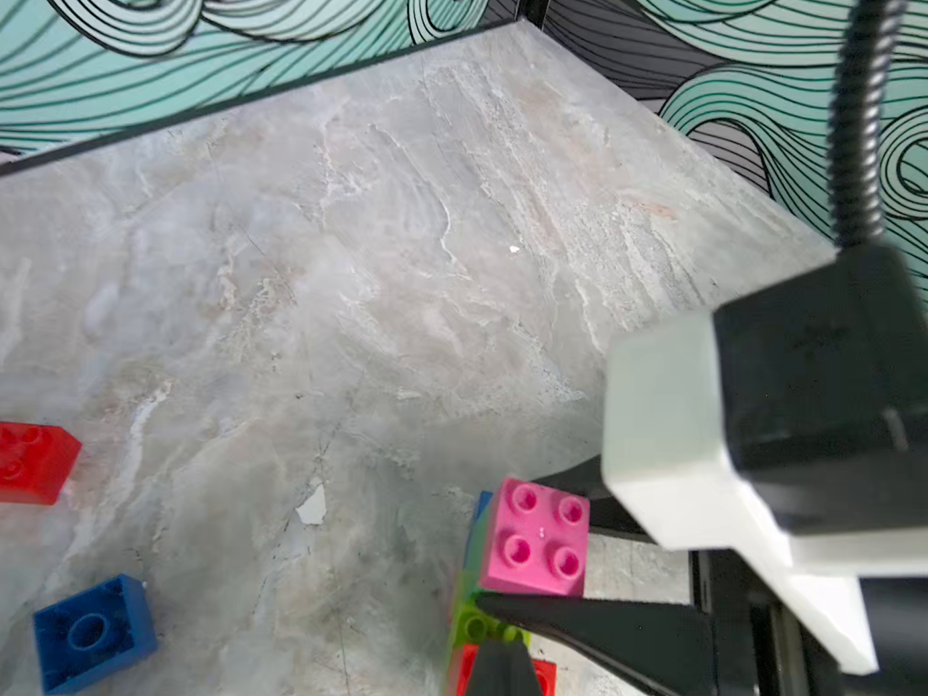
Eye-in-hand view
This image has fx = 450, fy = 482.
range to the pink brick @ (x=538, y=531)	15.1 cm
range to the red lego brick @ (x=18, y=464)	20.8 cm
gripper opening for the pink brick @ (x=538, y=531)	3.5 cm
